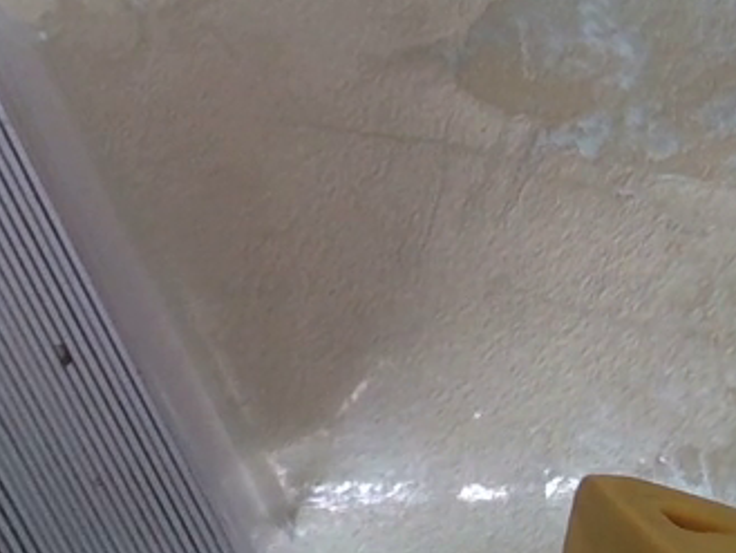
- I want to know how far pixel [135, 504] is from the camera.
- 78 mm
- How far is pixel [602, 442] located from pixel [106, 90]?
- 105 mm
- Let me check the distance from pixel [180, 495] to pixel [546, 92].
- 92 mm
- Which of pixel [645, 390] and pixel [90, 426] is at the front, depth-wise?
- pixel [90, 426]
